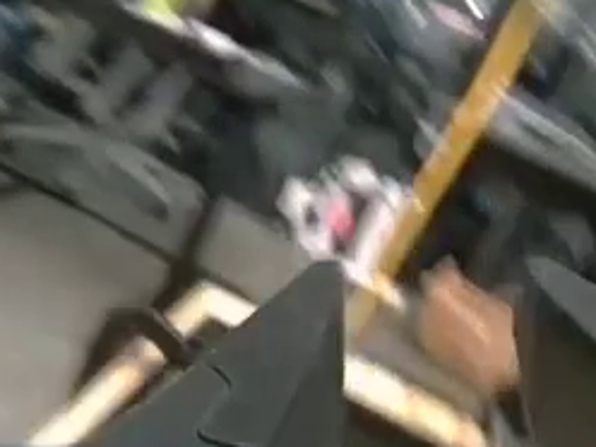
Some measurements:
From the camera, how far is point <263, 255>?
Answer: 2.855 metres, roughly.
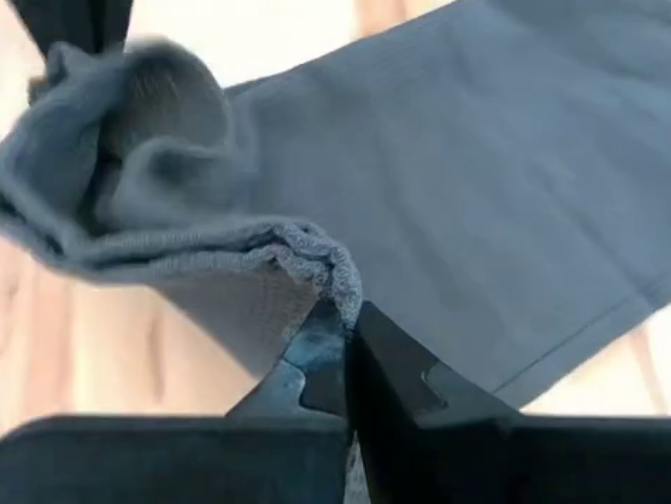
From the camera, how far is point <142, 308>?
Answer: 0.233 metres, roughly.
